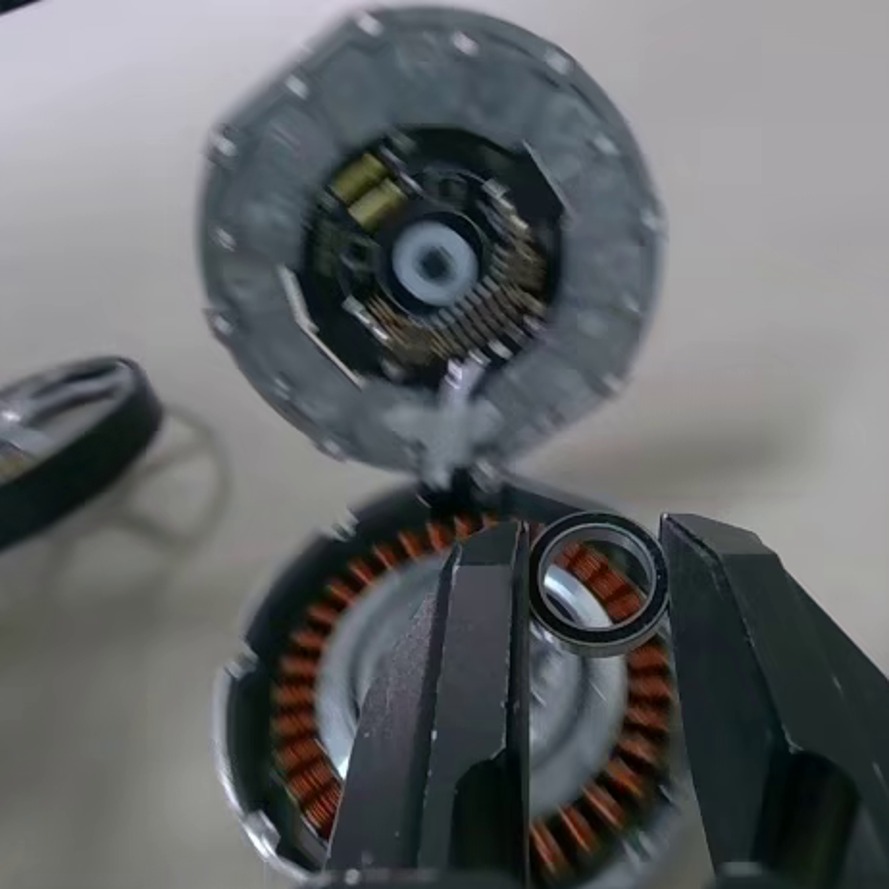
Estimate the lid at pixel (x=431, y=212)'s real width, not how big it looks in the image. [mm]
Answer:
91 mm
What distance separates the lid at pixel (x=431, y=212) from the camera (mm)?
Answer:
151 mm
